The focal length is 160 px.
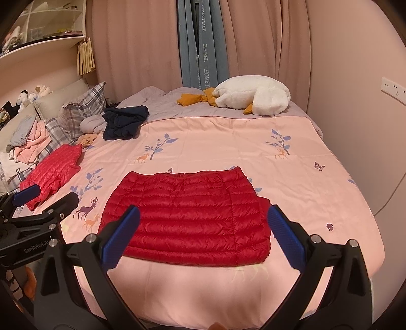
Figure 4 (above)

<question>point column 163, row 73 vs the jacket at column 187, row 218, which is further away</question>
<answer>point column 163, row 73</answer>
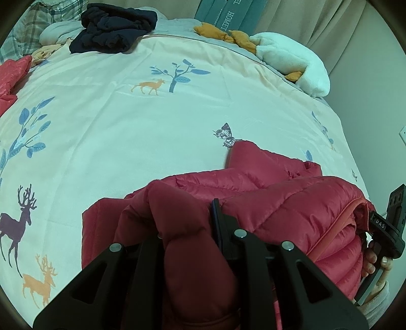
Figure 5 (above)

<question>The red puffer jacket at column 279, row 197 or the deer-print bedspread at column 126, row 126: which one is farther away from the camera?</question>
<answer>the deer-print bedspread</answer>
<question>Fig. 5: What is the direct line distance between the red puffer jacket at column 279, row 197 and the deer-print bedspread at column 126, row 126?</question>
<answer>about 21.1 centimeters</answer>
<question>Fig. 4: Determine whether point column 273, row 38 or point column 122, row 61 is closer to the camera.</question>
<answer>point column 273, row 38</answer>
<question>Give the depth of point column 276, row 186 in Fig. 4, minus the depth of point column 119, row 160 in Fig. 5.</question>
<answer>30.8 centimeters</answer>
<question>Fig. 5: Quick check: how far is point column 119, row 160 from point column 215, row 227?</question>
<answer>about 14.1 centimeters</answer>
